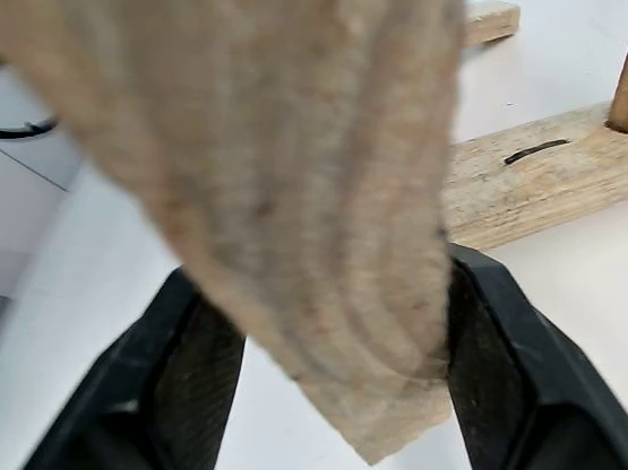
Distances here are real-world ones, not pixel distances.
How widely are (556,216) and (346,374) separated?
0.129 m

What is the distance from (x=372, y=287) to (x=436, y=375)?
3.1cm

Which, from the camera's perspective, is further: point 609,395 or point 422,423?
point 422,423

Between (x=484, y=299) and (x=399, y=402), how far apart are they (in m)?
0.033

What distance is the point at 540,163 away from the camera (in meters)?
0.150

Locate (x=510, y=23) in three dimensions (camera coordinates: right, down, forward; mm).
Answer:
(156, -168, 267)

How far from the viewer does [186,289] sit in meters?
0.068

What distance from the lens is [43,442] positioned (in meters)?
0.057

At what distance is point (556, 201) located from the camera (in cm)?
14.0

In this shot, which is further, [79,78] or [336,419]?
[336,419]

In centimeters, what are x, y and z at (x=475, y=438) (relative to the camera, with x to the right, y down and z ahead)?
(3.2, 4.0, 6.5)

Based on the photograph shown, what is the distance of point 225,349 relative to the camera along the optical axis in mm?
73

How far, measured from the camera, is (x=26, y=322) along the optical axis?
29.1cm

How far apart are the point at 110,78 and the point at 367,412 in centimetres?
7.9

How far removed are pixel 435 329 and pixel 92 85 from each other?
7.2 cm

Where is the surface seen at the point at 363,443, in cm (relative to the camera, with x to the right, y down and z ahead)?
(1.2, 5.1, 8.3)

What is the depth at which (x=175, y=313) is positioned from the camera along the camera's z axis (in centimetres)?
6.4

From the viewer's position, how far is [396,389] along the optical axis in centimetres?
7.4

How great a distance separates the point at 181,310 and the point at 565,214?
0.517ft

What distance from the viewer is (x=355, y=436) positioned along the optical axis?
0.267ft
